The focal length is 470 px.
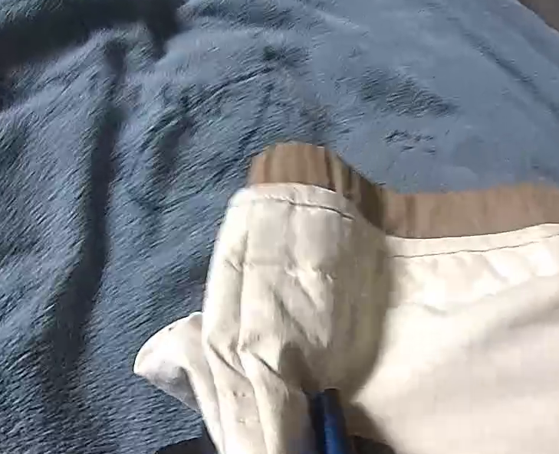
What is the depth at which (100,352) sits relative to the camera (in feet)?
0.46

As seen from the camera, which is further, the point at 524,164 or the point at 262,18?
the point at 524,164

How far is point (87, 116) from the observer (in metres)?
0.19

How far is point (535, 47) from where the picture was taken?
0.49m

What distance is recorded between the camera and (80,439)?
0.12 meters

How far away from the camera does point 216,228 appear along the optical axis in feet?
0.62

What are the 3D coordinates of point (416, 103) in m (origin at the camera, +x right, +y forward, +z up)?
(0.096, 0.319, 0.089)

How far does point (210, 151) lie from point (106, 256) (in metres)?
0.07

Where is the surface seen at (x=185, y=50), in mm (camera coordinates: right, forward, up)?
(-52, 252, 101)

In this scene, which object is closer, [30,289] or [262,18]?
[30,289]

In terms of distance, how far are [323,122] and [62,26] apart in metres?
0.15

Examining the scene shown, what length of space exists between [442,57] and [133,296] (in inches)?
13.87

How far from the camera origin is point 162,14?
262 millimetres

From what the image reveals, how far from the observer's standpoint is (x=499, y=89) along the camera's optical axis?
40.4 cm

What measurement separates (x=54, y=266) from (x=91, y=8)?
15.9 cm

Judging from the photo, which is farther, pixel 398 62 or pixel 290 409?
pixel 398 62

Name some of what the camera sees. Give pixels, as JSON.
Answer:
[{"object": "tan waistband", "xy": [429, 200]}, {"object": "cream garment", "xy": [544, 364]}]

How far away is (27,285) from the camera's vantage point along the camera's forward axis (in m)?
0.14
